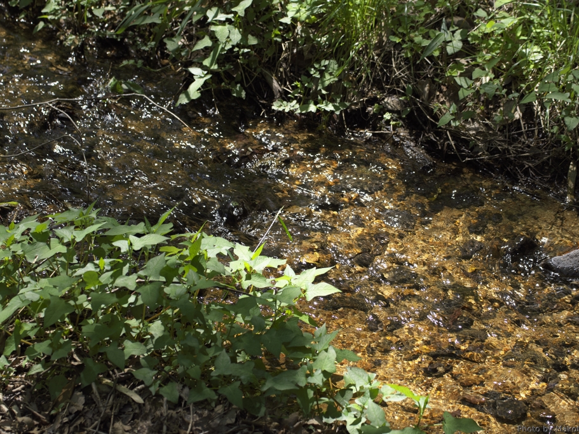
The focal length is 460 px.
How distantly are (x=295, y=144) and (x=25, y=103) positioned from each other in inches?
79.7

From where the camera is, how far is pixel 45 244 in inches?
65.1

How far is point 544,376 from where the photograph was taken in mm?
2068

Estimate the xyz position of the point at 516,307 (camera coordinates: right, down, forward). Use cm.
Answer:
(120, 48, 248)

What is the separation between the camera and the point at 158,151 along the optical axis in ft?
10.7

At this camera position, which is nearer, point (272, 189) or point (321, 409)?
point (321, 409)

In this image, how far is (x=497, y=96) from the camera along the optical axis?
3.49 meters

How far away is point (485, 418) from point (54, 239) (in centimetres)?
178

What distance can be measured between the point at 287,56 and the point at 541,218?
2.26 metres

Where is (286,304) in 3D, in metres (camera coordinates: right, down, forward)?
(-0.01, 0.34, 1.80)

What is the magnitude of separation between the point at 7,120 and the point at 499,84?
11.4 ft

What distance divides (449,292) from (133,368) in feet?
5.53

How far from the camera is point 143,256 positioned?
234 cm

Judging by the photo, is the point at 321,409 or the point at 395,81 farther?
the point at 395,81

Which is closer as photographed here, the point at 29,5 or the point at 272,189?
the point at 272,189

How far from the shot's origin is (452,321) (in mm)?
2351

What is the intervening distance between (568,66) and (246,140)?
7.36ft

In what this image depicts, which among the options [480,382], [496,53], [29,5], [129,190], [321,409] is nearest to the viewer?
[321,409]

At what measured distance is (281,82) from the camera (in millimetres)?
3888

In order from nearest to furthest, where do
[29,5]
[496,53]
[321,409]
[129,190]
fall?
1. [321,409]
2. [129,190]
3. [496,53]
4. [29,5]

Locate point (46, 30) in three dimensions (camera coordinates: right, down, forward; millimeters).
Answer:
(-2268, -1745, 4280)

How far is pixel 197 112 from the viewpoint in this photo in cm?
377

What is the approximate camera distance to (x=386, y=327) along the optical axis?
2.27 metres
